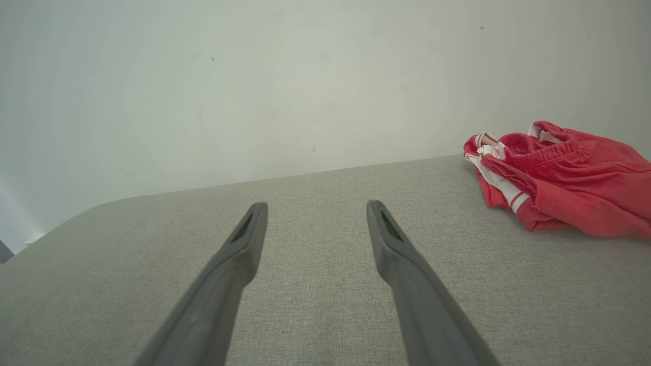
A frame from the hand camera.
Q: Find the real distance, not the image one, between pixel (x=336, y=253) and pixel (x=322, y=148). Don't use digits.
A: forty-one centimetres
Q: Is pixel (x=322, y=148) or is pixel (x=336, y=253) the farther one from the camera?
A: pixel (x=322, y=148)
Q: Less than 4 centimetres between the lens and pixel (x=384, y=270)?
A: nope
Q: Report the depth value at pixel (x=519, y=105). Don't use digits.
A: fifty-three centimetres
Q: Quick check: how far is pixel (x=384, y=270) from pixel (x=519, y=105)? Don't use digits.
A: sixty-four centimetres
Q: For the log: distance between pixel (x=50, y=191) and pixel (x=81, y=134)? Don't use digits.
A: thirty-one centimetres
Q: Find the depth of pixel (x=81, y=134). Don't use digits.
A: sixty-eight centimetres
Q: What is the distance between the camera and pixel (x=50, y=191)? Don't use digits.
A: eighty centimetres
